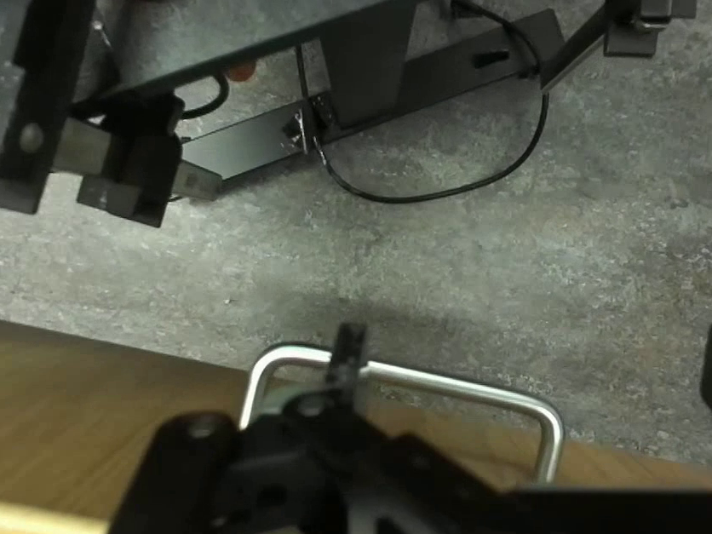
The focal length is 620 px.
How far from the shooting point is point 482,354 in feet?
3.206

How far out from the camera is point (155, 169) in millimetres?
270

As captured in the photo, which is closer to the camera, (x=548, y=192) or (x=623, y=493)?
(x=623, y=493)

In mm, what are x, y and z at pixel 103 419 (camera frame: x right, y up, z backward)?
(-77, -47, -199)

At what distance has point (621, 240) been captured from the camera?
0.963 metres

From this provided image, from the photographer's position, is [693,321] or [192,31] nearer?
[192,31]

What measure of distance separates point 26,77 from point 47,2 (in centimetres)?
2.1

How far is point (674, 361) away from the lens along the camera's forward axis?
0.962 metres

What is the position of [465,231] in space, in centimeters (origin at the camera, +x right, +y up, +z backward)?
(17.3, 5.6, -97.3)

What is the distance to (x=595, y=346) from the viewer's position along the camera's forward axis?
3.173ft

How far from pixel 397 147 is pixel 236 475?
89.2cm

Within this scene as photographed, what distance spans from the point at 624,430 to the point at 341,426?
3.241ft

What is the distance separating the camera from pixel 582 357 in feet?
3.177

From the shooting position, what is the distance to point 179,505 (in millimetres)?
93

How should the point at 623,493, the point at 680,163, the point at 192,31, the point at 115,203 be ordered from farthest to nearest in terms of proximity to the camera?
the point at 680,163 → the point at 115,203 → the point at 192,31 → the point at 623,493

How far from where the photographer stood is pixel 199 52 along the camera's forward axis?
0.689 ft

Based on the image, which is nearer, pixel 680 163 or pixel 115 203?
pixel 115 203

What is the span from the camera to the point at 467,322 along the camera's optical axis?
97.7 centimetres

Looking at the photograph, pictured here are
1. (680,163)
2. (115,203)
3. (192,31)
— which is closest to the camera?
(192,31)

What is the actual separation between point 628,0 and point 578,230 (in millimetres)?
756

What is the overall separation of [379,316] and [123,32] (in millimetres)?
799

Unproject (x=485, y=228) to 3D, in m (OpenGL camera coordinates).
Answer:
(0.205, 0.061, -0.971)
